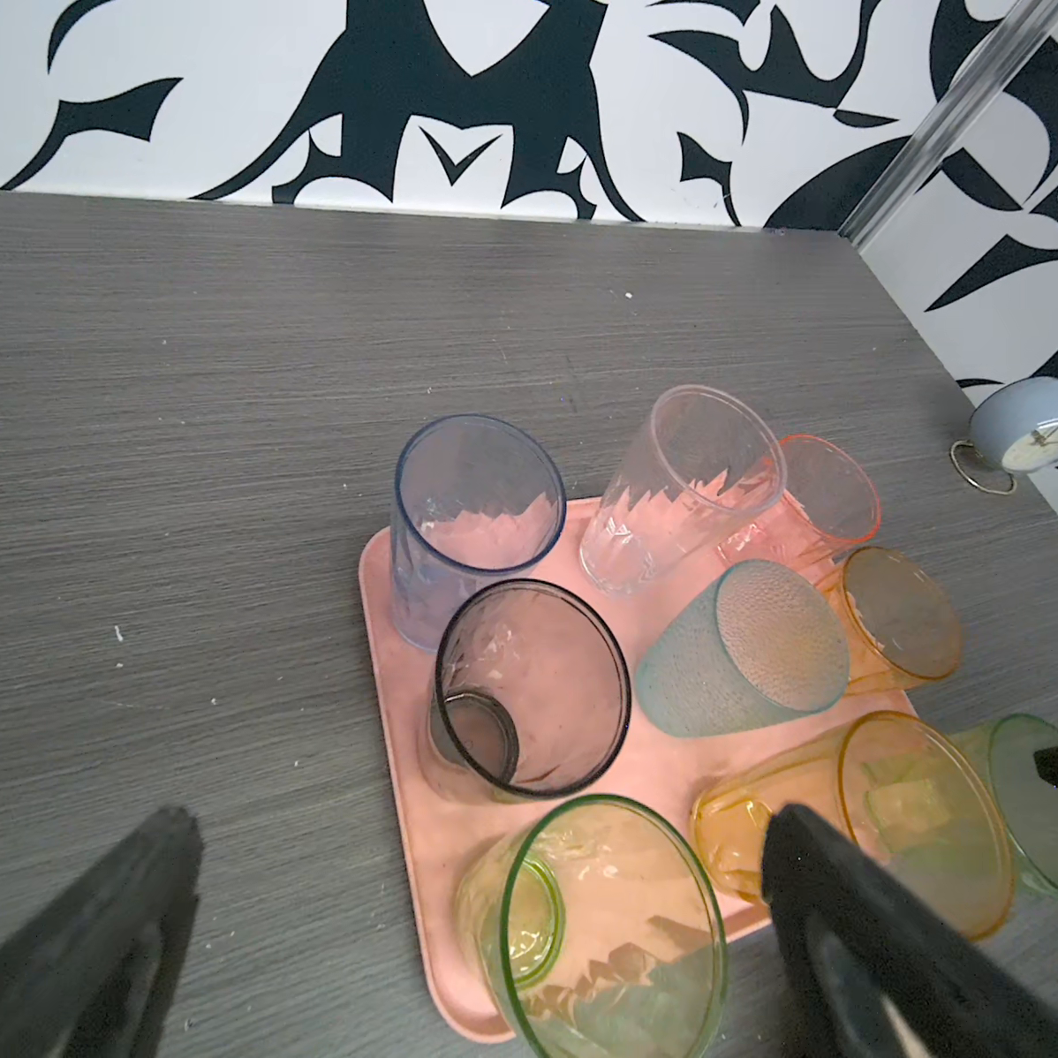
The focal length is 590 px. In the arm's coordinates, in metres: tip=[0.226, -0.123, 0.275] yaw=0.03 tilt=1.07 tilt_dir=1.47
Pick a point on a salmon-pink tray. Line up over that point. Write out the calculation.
Salmon-pink tray: pixel (664, 768)
Spot straight below the gripper: (356, 907)
Offset right in the image: about 0.190 m
Offset up in the image: about 0.070 m
Image right, in the arm's axes = (cos(yaw), sin(yaw)) = (cos(0.03), sin(0.03)) = (1.000, 0.030)
Image up, in the arm's axes = (-sin(yaw), cos(yaw)) = (-0.030, 1.000)
Move = offset right * image right + offset up * image up = 0.190 * (1.000, 0.030) + 0.070 * (-0.030, 1.000) = (0.188, 0.076) m
Goal = tip + move = (0.226, -0.123) + (0.188, 0.076) = (0.414, -0.047) m
Length of the move = sqrt(0.188^2 + 0.076^2) = 0.203 m
Lined up before the move (within 0.02 m)? 0.203 >= 0.02, so no
